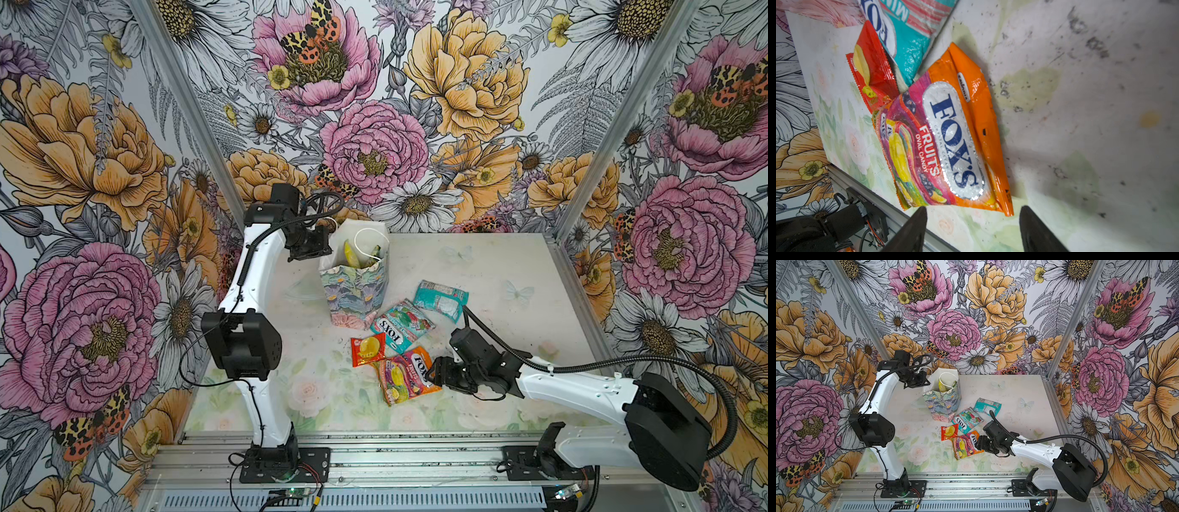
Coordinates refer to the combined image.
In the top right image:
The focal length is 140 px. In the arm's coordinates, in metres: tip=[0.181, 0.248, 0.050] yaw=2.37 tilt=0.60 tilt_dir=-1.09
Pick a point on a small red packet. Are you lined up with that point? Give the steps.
Small red packet: at (871, 72)
Spot straight below the gripper: (989, 193)
Offset right in the image ≈ -0.152 m
Offset up in the image ≈ 0.090 m
Image right, in the arm's axes = (cos(yaw), sin(yaw)) = (cos(2.37), sin(2.37)) = (-0.717, 0.697)
Image up, in the arm's axes = (-sin(yaw), cos(yaw)) = (-0.697, -0.717)
Move = offset right * image right + offset up * image up = -0.152 * (-0.717, 0.697) + 0.090 * (-0.697, -0.717) = (0.046, -0.170) m
Target = tip + move = (0.181, 0.248) + (0.046, -0.170) = (0.227, 0.078) m
Length of the move = sqrt(0.046^2 + (-0.170)^2) = 0.176 m
Lined up (within 0.02 m)? 0.176 >= 0.02, so no
